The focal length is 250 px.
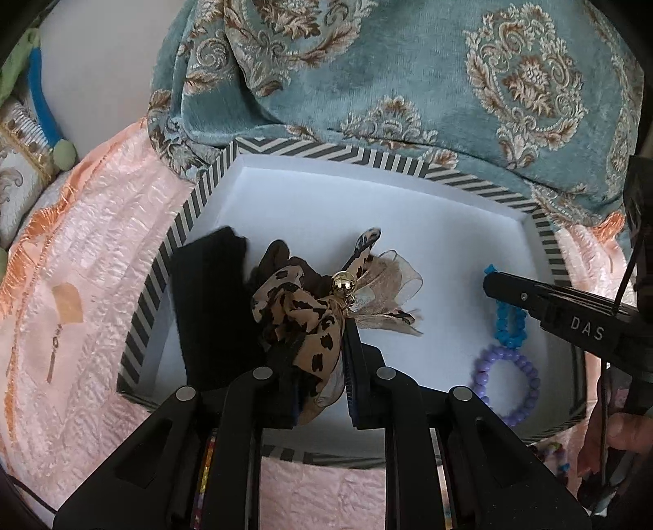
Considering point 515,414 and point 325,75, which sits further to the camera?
point 325,75

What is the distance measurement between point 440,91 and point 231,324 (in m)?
0.295

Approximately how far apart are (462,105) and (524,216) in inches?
5.62

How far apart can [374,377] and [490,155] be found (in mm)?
297

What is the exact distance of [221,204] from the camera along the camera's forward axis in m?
0.199

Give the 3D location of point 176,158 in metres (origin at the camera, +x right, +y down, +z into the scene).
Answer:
(-0.160, -0.118, 0.222)

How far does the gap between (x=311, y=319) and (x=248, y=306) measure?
0.043m

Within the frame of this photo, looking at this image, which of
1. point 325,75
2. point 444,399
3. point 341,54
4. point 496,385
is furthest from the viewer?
point 325,75

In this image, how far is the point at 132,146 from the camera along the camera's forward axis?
0.233 m

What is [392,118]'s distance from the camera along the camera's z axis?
23.3 cm

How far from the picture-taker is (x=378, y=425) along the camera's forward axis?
2.45 inches

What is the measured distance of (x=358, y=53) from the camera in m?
0.191

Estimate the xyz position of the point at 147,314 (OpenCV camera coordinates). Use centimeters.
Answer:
(-10.8, 2.9, 12.6)

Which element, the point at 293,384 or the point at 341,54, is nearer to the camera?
the point at 293,384

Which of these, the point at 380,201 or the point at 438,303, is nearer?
the point at 438,303

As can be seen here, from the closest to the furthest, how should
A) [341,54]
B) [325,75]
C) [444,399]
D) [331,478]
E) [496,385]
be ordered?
[444,399], [331,478], [496,385], [341,54], [325,75]

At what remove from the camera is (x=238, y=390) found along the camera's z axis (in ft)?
0.209

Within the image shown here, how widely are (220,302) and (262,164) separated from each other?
0.156 metres

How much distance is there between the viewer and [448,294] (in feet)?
0.569

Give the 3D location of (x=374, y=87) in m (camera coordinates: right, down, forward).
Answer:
(0.055, -0.197, 0.221)

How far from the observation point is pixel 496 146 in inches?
8.85

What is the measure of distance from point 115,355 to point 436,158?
13.08 inches

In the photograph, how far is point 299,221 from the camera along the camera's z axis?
198mm
